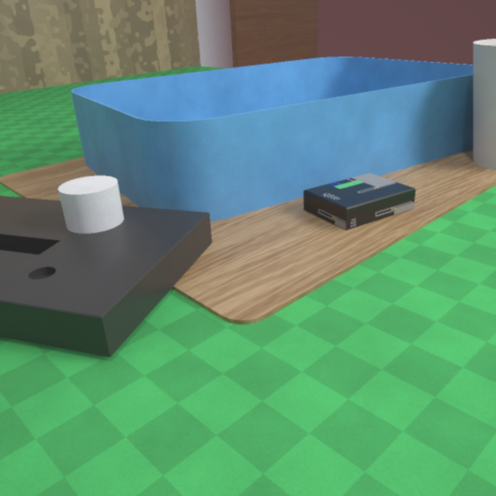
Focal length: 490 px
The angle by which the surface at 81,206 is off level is 90°.
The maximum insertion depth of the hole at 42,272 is 0.004 meters.
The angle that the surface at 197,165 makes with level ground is 90°.
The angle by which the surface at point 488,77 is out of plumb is 8°.
